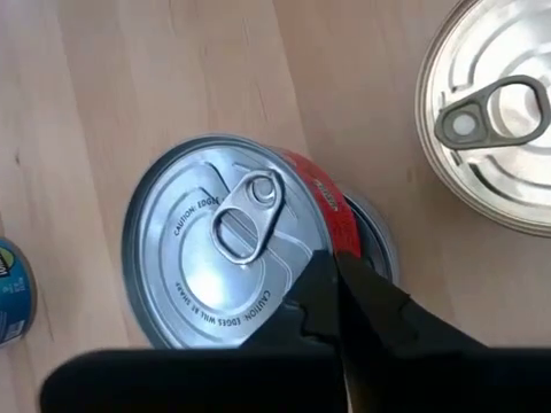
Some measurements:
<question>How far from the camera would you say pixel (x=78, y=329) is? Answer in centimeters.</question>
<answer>About 25.3 centimeters from the camera.</answer>
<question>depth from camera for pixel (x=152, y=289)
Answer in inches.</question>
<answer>About 5.2 inches.</answer>
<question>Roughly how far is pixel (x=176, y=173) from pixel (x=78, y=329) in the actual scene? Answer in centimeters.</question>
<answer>Around 18.4 centimeters.</answer>
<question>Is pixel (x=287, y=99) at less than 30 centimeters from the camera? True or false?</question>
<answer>true</answer>
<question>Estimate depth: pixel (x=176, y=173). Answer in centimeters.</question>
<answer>Estimated at 12.7 centimeters.</answer>
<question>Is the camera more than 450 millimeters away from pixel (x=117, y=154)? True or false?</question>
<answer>false</answer>
